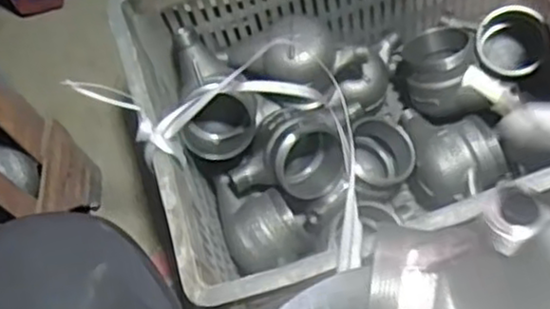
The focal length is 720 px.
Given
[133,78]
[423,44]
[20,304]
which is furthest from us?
[423,44]

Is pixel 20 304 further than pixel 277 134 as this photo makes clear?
No

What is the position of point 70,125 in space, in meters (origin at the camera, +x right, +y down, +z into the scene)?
(-0.255, -0.037, 0.895)

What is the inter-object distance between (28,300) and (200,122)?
410mm

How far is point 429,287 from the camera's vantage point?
1.001 feet

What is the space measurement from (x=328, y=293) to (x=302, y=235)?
1.427 ft

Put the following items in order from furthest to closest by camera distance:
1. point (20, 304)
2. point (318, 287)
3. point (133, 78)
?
point (133, 78) → point (20, 304) → point (318, 287)

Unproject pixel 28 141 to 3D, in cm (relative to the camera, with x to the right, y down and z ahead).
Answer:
(-23.8, -1.3, 69.1)

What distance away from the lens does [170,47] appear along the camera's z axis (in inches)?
28.42

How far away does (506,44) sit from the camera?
83.8cm

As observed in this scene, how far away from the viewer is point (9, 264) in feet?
1.233

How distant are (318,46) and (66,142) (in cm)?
28.5

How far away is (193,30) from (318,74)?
0.131 meters

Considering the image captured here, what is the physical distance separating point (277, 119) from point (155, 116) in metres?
0.166

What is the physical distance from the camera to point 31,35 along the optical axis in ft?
3.188

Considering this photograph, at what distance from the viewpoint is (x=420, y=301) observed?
0.990ft

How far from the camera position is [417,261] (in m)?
0.313

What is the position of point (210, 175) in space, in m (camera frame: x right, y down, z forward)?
(-0.069, 0.022, 0.774)

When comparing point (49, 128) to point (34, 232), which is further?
point (49, 128)

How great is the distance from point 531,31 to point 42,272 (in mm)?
635

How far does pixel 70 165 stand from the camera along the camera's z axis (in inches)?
30.44

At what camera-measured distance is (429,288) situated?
0.305 metres

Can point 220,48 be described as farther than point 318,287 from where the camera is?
Yes
